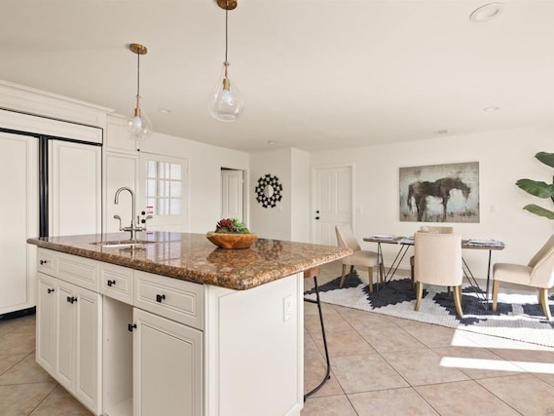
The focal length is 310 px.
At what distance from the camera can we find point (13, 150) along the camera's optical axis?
3151mm

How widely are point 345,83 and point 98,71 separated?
222cm

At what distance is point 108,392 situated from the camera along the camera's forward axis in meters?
1.61

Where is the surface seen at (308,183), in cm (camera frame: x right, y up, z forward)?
(66, 52, 659)

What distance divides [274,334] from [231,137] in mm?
4258

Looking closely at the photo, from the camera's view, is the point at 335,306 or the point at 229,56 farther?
the point at 335,306

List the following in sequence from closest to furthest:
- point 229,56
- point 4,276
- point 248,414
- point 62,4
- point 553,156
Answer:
point 248,414, point 62,4, point 229,56, point 4,276, point 553,156

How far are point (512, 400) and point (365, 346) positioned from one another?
1.00m

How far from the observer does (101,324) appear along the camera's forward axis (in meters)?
1.63

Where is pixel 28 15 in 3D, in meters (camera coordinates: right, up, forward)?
(-1.54, 1.20, 1.96)

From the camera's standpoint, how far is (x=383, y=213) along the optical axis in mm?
5683

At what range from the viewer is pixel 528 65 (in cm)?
253

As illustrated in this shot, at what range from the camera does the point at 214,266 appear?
123cm

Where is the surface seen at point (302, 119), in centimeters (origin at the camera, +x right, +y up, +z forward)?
(34, 119, 416)

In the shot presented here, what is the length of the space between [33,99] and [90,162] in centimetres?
79

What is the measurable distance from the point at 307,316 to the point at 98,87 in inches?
123

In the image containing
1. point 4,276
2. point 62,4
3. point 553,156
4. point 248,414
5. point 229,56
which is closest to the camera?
point 248,414

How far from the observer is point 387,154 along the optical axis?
5662mm

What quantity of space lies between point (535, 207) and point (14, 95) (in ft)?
21.0

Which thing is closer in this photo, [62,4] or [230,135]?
[62,4]

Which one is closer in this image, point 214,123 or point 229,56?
point 229,56

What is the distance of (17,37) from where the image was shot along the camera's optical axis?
221 cm

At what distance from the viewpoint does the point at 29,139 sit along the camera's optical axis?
128 inches
